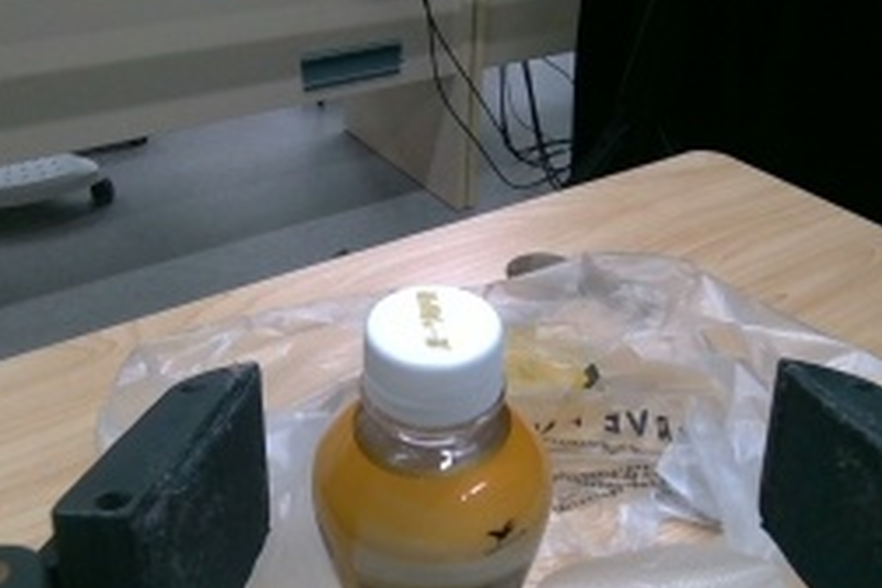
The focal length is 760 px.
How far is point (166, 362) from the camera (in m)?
0.279
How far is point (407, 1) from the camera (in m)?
1.458
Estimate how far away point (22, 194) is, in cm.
163.5
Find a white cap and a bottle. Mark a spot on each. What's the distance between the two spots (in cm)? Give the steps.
White cap: at (435, 327), depth ≈ 15.9 cm
Bottle: at (428, 460), depth ≈ 16.4 cm
Offset in the image plane ≈ 2.8 cm
Depth offset = 16.4 − 15.9 = 0.5 cm
Straight-line distance = √(offset in the image plane² + depth offset²) = √(2.8² + 0.5²) = 2.8 cm
